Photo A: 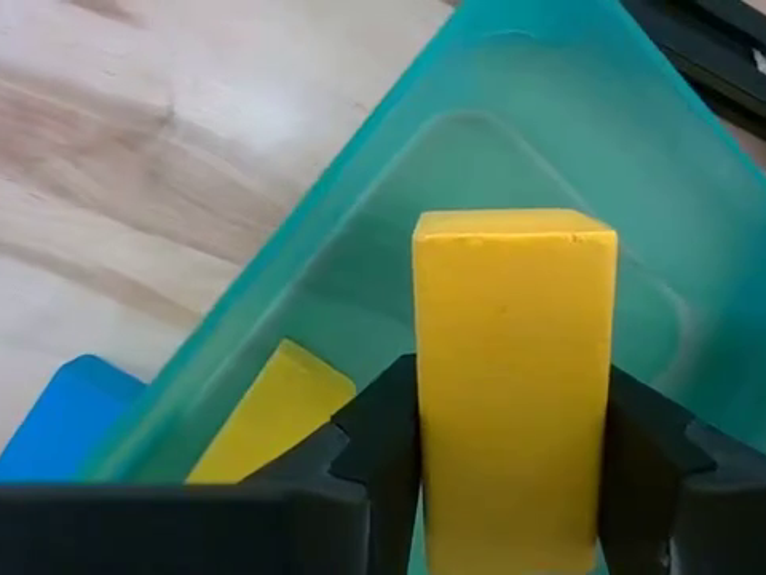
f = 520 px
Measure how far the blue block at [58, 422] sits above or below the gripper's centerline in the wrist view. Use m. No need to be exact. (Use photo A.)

Down: 0.02m.

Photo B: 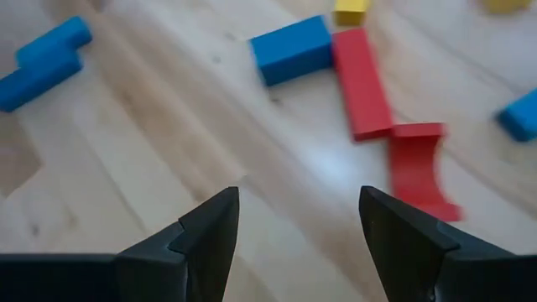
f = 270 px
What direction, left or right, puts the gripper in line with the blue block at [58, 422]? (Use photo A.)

Left.

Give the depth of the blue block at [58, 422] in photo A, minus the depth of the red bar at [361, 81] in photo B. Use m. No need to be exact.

-0.07m.

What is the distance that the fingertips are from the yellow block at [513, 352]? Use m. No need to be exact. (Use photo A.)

About 0.03m.

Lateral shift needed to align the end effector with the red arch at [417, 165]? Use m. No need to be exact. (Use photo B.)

Right: 0.08m.

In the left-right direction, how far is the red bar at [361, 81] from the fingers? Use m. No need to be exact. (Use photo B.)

Right: 0.06m.

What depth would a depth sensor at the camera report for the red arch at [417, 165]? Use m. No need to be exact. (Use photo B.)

About 0.18m.

